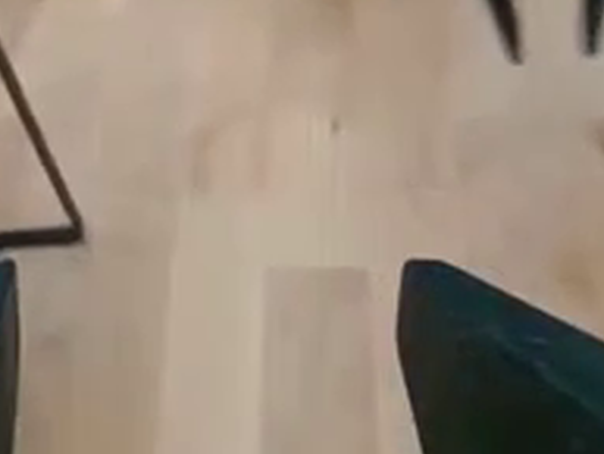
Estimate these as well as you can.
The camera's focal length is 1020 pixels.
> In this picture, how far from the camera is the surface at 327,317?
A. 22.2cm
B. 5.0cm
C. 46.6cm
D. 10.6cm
C
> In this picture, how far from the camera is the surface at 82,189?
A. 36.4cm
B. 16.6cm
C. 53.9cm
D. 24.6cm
C
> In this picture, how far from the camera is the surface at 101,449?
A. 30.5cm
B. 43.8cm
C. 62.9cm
B
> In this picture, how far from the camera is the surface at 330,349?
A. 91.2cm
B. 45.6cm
B
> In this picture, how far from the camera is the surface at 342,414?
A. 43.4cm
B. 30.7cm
A
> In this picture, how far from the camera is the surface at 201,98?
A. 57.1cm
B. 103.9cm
A
